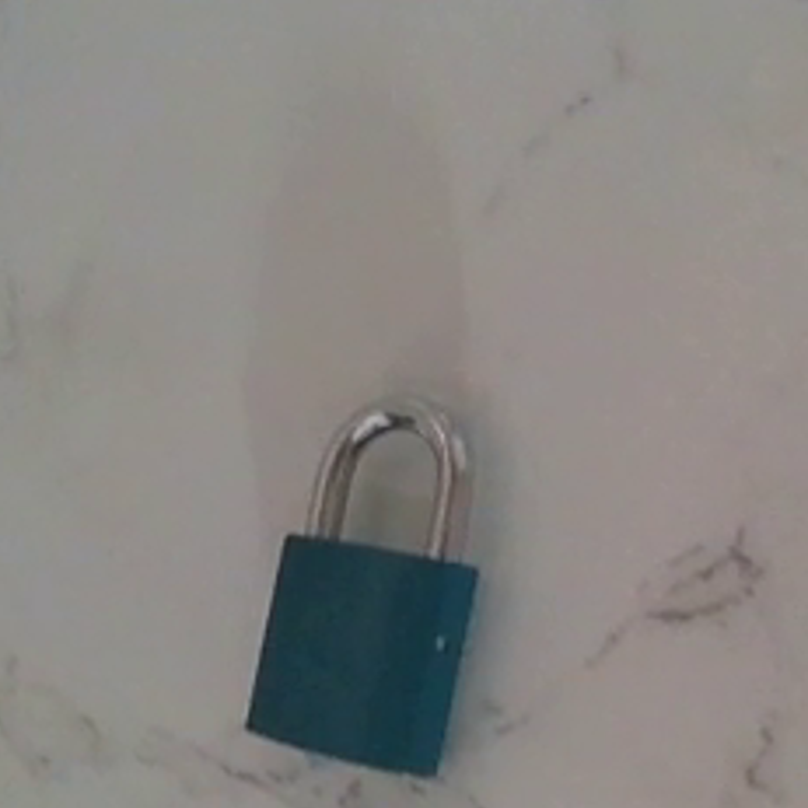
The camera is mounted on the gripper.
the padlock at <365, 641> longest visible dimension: 4.3 cm
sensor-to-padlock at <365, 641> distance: 15.4 cm
